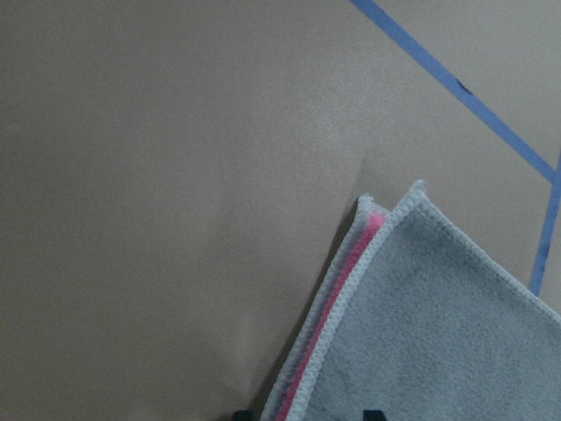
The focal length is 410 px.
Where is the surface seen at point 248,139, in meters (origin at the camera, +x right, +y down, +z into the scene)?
(-0.013, -0.030, 0.168)

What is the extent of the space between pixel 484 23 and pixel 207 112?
0.18 metres

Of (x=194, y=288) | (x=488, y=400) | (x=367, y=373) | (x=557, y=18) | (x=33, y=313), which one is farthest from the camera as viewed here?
(x=557, y=18)

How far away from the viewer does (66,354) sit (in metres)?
0.13

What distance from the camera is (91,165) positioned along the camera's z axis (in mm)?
141

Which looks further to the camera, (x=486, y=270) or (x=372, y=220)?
(x=486, y=270)

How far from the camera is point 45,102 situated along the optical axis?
0.14m

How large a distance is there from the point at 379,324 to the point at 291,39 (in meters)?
0.13

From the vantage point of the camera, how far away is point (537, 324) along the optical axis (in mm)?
227

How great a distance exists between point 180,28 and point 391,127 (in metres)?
0.11

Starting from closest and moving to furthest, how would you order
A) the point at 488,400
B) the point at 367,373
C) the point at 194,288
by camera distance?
the point at 194,288, the point at 367,373, the point at 488,400

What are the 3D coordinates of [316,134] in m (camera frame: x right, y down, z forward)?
(0.016, -0.035, 0.182)

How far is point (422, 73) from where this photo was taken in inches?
8.45

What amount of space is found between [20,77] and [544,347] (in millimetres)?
281

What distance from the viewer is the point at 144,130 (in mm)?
150

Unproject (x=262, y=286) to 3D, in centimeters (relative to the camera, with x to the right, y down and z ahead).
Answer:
(-0.7, 3.0, 16.5)

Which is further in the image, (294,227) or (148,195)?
(294,227)

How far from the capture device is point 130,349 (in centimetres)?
14.2

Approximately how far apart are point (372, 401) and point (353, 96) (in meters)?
0.14

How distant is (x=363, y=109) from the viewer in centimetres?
19.4

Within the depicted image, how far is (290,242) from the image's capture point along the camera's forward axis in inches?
6.75

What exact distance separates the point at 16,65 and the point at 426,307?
0.19 m

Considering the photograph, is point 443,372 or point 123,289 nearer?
point 123,289
